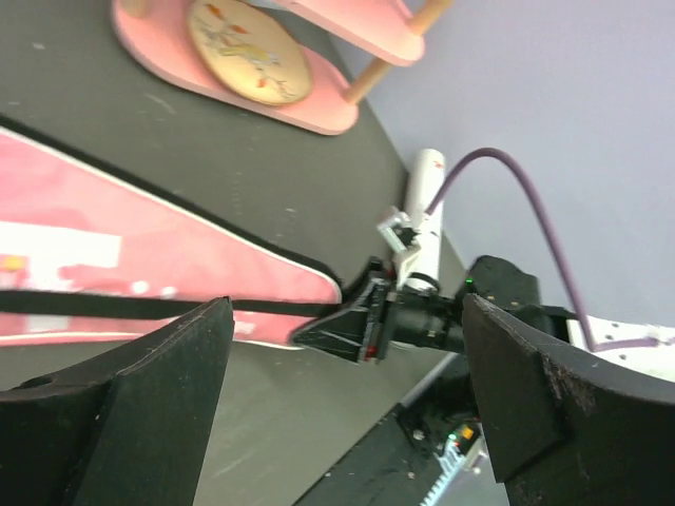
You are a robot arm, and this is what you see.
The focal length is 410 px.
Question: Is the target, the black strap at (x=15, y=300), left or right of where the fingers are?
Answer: left

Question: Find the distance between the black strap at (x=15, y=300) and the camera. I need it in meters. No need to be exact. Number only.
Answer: 0.29

